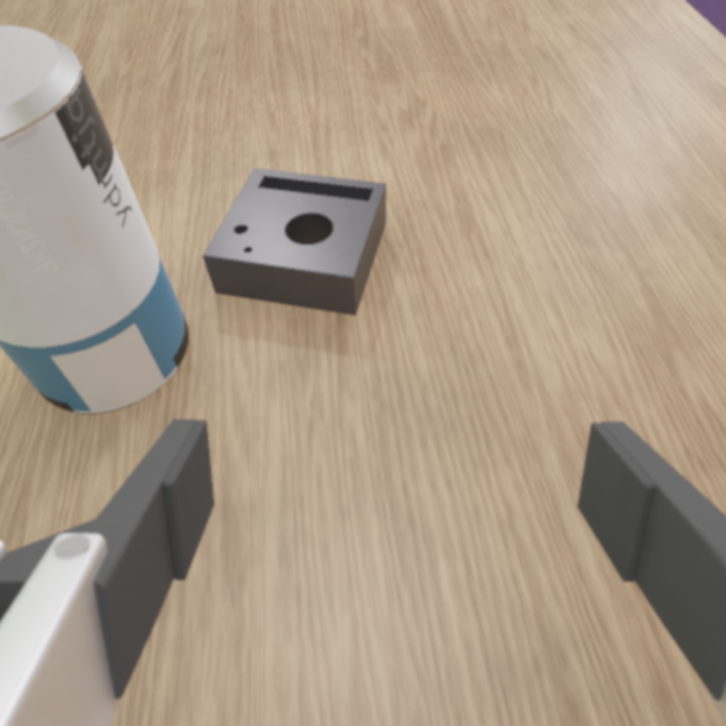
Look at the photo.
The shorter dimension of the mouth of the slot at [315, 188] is 0.010m.
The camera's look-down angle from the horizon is 53°.
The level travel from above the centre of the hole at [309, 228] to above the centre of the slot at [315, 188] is 0.029m.
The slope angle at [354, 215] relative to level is 0°.
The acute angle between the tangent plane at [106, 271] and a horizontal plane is 90°.
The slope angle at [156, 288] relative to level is 90°.
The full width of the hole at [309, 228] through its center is 0.022m.
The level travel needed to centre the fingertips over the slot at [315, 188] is 0.179m.
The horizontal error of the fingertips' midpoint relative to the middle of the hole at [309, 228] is 0.151m.
